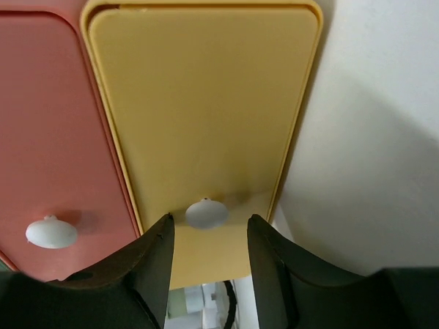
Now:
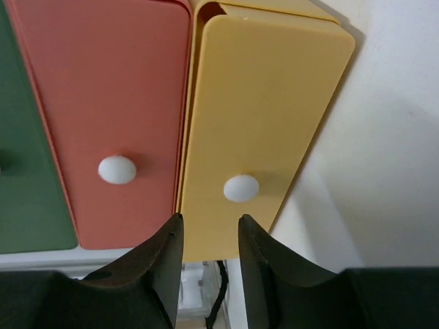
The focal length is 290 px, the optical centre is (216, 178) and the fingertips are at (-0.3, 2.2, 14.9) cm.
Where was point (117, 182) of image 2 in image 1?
[56, 246]
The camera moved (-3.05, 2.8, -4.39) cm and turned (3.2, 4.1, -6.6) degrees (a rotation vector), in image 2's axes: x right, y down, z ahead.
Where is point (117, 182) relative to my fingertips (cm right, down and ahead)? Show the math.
In image 1: (56, 246)
Lens distortion: small
Corrected for the turn = (56, 246) rotated by (-3.2, -4.1, 6.6) degrees = (17, 245)
Parallax in x = 17 − 117 = -100 px
Pixels from centre = 17 − 216 = -199 px
Depth = (focal length × move right − pixels from centre × move ahead) / parallax = (290 × (-3.05) − (-199) × (-4.39)) / (-100) = (-884.5 − 873.61) / (-100) = -1758.11 / (-100) = 17.6 cm
Right of the camera = (x − centre x) × depth / focal length = (117 − 216) × 17.6 / 290 = -6.0 cm
Down from the camera = (y − centre y) × depth / focal length = (182 − 178) × 17.6 / 290 = 0.2 cm
Offset = (right, down, depth) − fingertips = (-6.0, 0.2, 17.6) − (-0.3, 2.2, 14.9) = (-5.7, -2.0, 2.7) cm
Is that point where the fingertips would close? no
